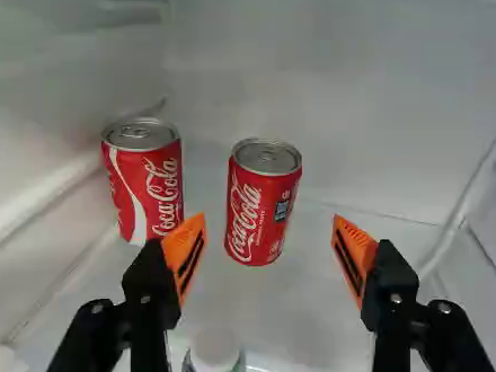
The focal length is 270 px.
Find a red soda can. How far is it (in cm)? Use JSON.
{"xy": [263, 203], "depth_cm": 20.8}
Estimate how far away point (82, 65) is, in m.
0.186
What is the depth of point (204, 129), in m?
0.322
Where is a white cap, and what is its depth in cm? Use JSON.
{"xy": [215, 351], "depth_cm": 21.6}
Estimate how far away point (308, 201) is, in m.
0.353
